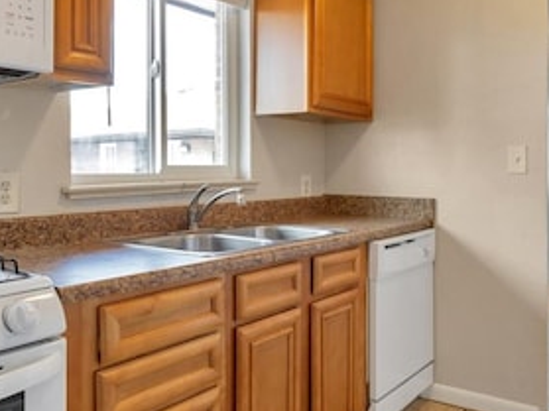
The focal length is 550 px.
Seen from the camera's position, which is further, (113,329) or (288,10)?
(288,10)

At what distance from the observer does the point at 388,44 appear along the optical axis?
278 centimetres

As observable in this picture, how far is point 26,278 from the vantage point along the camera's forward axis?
116cm

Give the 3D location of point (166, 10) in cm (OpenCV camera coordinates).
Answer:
(-44, -81, 224)

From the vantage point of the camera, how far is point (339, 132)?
118 inches

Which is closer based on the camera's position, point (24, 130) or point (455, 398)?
point (24, 130)

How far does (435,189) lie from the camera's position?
2.67m

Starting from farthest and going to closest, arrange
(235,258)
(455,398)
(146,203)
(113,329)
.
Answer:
(455,398) → (146,203) → (235,258) → (113,329)

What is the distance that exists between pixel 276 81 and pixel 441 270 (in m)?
1.21

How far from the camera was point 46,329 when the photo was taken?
113cm

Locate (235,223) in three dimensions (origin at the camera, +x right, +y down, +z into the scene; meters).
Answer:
(-0.17, 0.07, 2.49)

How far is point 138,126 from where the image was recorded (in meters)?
2.20

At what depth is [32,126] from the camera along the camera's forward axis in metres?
1.78

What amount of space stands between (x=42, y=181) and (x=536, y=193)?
6.55 ft

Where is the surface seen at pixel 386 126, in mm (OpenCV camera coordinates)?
(596, -420, 2819)

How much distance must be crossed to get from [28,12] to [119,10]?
797 millimetres

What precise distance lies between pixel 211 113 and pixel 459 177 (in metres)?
1.22

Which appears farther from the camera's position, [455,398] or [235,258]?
[455,398]

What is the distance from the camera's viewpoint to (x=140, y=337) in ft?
4.52

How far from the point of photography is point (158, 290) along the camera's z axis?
1.40 meters

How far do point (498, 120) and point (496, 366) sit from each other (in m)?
1.14

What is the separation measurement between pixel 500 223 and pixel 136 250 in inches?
65.1

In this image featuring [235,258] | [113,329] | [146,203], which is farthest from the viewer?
[146,203]
